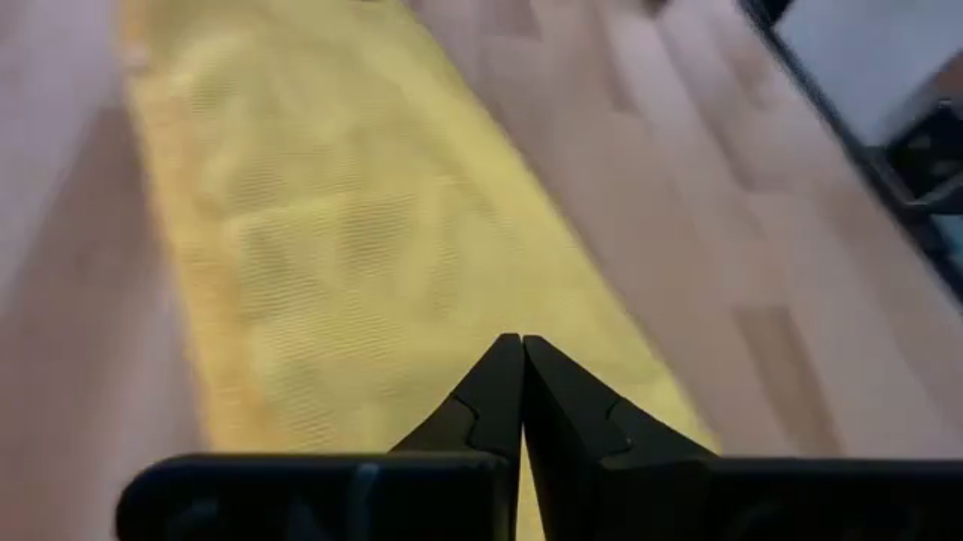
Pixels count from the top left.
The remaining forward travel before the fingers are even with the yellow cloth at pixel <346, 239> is 0.09 m.
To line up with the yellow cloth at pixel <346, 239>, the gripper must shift left.
